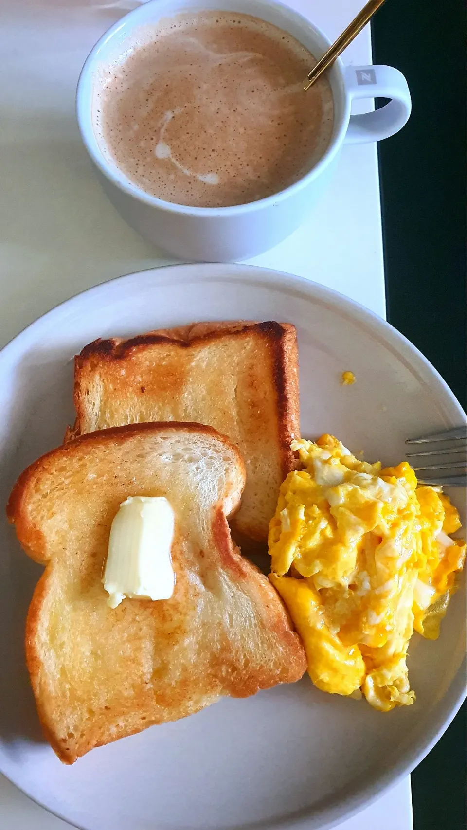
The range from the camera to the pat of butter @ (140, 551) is thirty-four centimetres.
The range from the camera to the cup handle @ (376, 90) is thirty-four centimetres.
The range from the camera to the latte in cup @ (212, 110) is thirty-five centimetres.
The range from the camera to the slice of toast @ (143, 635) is thirty-five centimetres.
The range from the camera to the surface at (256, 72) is thirty-five centimetres.
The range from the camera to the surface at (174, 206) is thirty-three centimetres.
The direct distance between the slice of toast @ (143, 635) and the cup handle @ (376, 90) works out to twenty-two centimetres.
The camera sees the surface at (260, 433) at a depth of thirty-seven centimetres.
